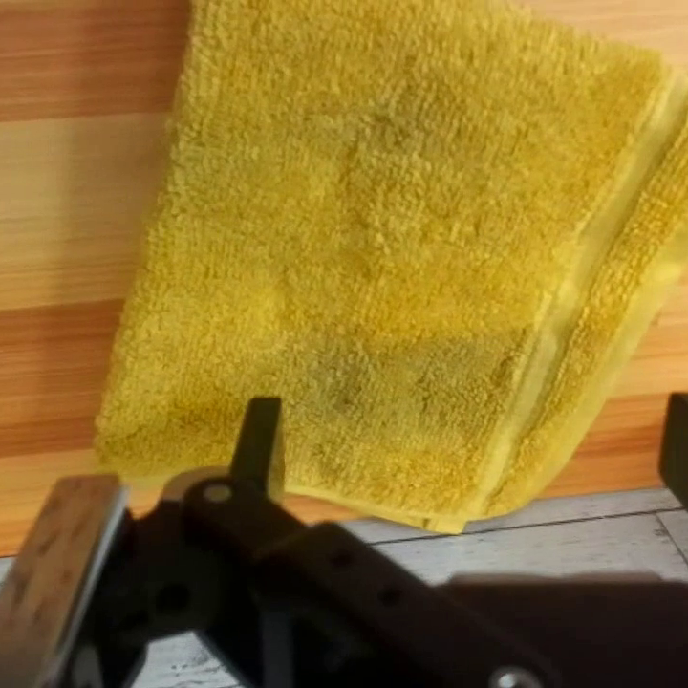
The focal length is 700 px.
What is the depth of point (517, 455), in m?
0.262
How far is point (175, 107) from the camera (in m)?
0.188
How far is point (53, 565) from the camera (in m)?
0.094
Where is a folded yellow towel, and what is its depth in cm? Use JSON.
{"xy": [401, 238], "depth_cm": 21.3}
